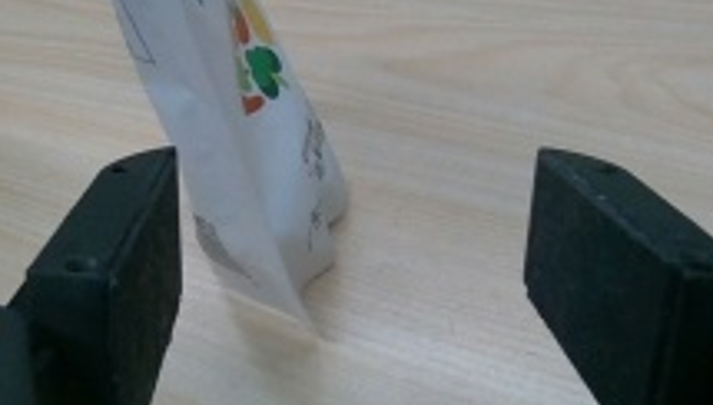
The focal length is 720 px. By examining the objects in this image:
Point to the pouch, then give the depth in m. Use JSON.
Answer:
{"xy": [174, 38], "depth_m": 0.111}

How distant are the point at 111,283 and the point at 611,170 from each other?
0.06m

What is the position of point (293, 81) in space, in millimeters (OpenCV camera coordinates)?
(-17, -32, 191)

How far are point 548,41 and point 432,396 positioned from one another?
13.7 centimetres

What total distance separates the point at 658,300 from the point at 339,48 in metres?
0.20

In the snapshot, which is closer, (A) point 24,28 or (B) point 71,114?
(B) point 71,114

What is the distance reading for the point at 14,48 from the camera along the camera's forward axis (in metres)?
0.30

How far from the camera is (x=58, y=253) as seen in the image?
7.2 centimetres

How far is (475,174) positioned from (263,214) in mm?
91

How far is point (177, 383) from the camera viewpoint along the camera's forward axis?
18.1cm

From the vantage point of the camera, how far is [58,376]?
7.0 cm

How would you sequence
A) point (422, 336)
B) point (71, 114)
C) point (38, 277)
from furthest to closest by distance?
point (71, 114), point (422, 336), point (38, 277)

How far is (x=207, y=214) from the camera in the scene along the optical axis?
15.3 cm

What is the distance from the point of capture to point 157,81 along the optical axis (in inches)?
4.96

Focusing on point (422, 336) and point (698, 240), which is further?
point (422, 336)

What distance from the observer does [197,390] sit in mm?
179

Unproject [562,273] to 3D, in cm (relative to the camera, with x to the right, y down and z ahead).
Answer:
(2.6, 0.9, 9.6)

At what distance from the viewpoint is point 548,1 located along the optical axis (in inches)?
10.53
